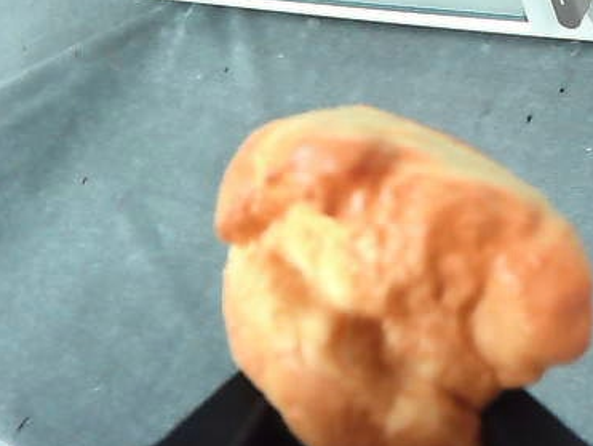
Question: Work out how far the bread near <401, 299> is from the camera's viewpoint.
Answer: Close to 8.5 centimetres.

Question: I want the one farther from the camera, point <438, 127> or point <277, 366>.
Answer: Point <438, 127> is further.

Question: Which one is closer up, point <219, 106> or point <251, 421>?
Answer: Point <251, 421> is nearer.

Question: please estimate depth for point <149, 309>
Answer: That's 43.2 centimetres.

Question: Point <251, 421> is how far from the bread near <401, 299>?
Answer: About 2.5 centimetres apart.

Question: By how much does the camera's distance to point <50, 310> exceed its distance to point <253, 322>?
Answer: Close to 37.7 centimetres.

